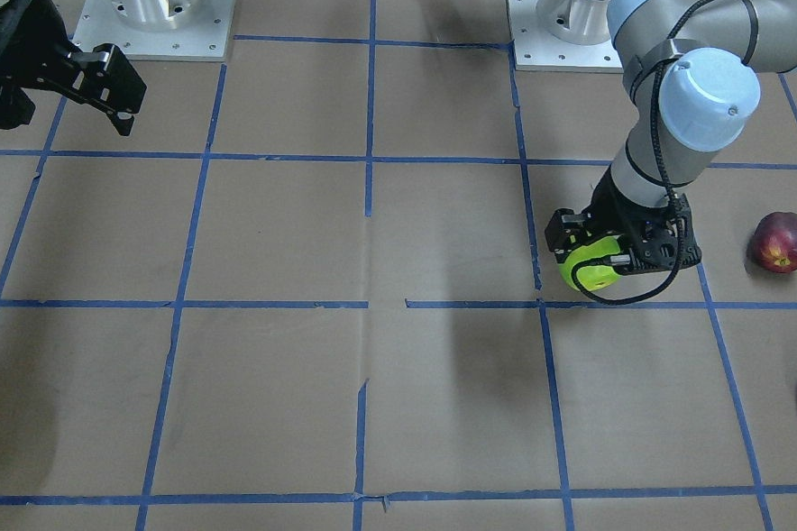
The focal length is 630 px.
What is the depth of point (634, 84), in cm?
57.4
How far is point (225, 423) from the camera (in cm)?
77.0
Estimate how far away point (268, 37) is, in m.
1.089
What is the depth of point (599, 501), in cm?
74.4
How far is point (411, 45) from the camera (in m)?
1.095
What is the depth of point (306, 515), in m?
0.719
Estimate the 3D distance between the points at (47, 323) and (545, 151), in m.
0.748
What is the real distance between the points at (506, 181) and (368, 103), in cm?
26.2
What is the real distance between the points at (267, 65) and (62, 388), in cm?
57.0
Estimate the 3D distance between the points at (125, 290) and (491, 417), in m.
0.511
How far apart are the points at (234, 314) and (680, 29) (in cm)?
62.8
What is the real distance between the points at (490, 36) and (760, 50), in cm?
58.1
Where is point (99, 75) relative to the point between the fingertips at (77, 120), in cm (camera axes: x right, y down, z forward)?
6.7, -2.1, -9.2
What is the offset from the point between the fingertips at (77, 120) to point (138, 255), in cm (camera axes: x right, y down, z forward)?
-7.4, 14.5, 29.2
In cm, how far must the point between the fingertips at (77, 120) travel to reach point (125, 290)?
33.7
